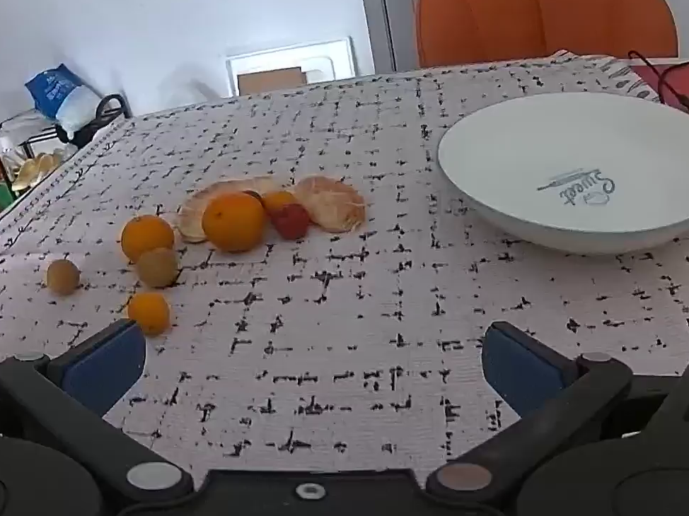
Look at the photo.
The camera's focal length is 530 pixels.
**How far should the jaws open to grab the small orange fruit seen at (234, 220) (metres)? No need to be exact.**
0.04

**For this image, determine the depth of the white plate. Report lengths in metres. No need to be exact.**
0.34

**Depth estimate for the small orange fruit seen at (234, 220), please. Report lengths in metres. No need to be exact.**
0.34

